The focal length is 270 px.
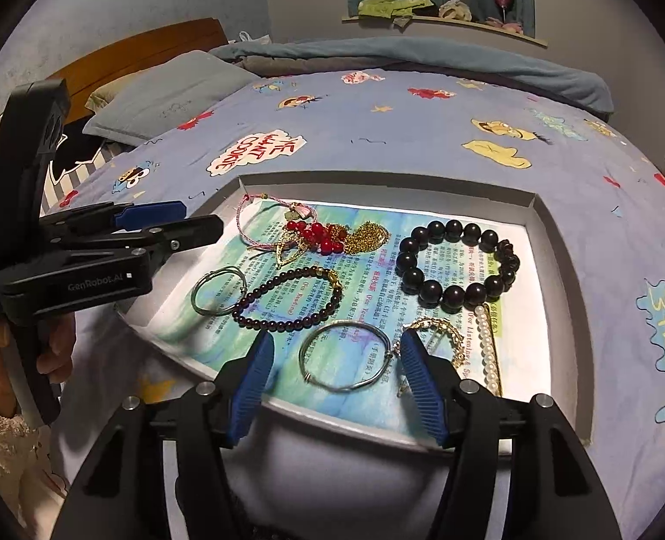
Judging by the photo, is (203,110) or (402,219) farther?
(203,110)

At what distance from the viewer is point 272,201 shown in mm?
268

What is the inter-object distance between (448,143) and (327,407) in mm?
354

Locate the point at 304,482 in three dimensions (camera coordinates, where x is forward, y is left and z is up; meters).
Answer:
(0.100, 0.014, -0.103)

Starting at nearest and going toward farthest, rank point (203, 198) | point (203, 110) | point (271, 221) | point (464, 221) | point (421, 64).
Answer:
point (464, 221) < point (271, 221) < point (203, 198) < point (203, 110) < point (421, 64)

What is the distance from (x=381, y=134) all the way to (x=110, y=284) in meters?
0.387

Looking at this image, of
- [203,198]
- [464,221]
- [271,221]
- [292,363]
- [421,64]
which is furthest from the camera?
[421,64]

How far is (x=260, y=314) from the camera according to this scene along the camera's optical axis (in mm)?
173

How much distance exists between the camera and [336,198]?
242mm

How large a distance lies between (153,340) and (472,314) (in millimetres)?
191

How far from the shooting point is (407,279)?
165 millimetres

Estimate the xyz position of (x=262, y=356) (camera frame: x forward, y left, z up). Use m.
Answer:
(0.099, 0.027, -0.034)

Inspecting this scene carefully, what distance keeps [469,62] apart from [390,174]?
96.5cm

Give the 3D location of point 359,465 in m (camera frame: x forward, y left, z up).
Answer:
(0.101, -0.012, -0.092)

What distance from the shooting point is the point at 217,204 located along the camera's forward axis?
247 millimetres

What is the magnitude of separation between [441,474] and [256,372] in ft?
0.315

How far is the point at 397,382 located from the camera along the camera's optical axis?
128 mm

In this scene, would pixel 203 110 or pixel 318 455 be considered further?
pixel 203 110

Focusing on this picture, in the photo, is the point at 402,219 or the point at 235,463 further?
the point at 402,219

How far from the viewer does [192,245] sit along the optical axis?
139mm

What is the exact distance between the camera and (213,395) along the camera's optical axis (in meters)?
0.068

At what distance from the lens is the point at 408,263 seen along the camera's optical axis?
0.568 ft

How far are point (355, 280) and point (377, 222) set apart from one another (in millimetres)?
63
